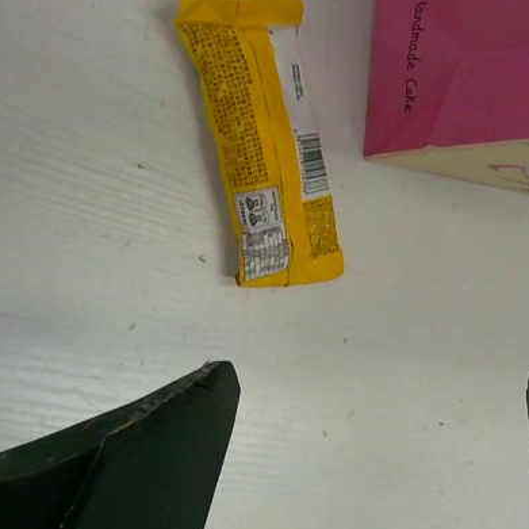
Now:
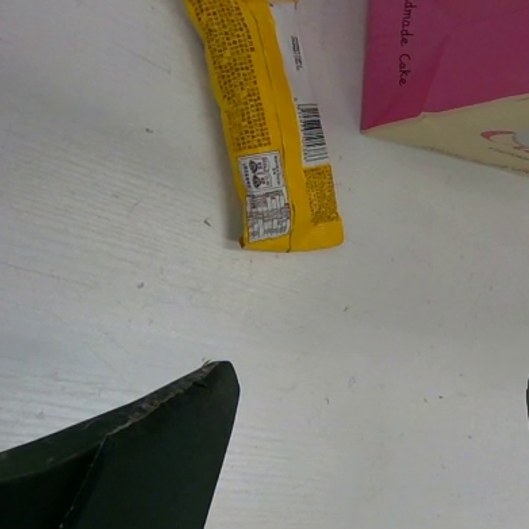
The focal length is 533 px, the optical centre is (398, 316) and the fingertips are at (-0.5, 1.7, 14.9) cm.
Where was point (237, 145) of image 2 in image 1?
[234, 182]
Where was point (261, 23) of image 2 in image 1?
[260, 53]
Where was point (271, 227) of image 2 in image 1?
[268, 265]
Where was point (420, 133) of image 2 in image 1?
[425, 162]
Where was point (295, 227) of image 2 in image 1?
[293, 263]
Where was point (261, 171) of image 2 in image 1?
[258, 208]
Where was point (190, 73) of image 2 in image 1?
[184, 105]
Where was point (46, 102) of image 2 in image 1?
[32, 141]
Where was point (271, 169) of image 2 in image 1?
[268, 206]
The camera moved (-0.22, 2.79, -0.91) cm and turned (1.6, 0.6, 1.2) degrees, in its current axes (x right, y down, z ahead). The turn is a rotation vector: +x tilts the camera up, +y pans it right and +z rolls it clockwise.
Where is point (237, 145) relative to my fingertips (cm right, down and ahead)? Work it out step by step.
Same point in image 1: (234, 182)
Lens distortion: small
Without the rotation = (234, 182) rotated by (-1.6, -0.6, -1.2) degrees = (226, 201)
Shift in y = 201 - 145 = 56 px
Pixels from centre = 201 - 316 = -115 px
Depth = (focal length * move down - pixels from centre * move ahead) / shift = (533 * 2.79 - (-115) * (-0.91)) / 56 = (1487.07 - 104.65) / 56 = 1382.42 / 56 = 24.7 cm
Right of the camera = (x - centre x) * depth / focal length = (237 - 398) * 24.7 / 533 = -7.5 cm
Down from the camera = (y - centre y) * depth / focal length = (145 - 316) * 24.7 / 533 = -7.9 cm
From the fingertips = (right, down, depth) - fingertips = (-7.5, -7.9, 24.7) - (-0.5, 1.7, 14.9) = (-7.0, -9.6, 9.8) cm
Would closing now pinch that exact spot? no
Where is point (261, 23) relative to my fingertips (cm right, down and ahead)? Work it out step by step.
Same point in image 1: (260, 53)
Lens distortion: small
Without the rotation = (260, 53) rotated by (-1.6, -0.6, -1.2) degrees = (251, 74)
Shift in y = 74 - 23 = 51 px
Pixels from centre = 74 - 316 = -242 px
Depth = (focal length * move down - pixels from centre * move ahead) / shift = (533 * 2.79 - (-242) * (-0.91)) / 51 = (1487.07 - 220.22) / 51 = 1266.85 / 51 = 24.8 cm
Right of the camera = (x - centre x) * depth / focal length = (261 - 398) * 24.8 / 533 = -6.4 cm
Down from the camera = (y - centre y) * depth / focal length = (23 - 316) * 24.8 / 533 = -13.6 cm
From the fingertips = (right, down, depth) - fingertips = (-6.4, -13.6, 24.8) - (-0.5, 1.7, 14.9) = (-5.9, -15.3, 9.9) cm
Would closing now pinch that exact spot? no
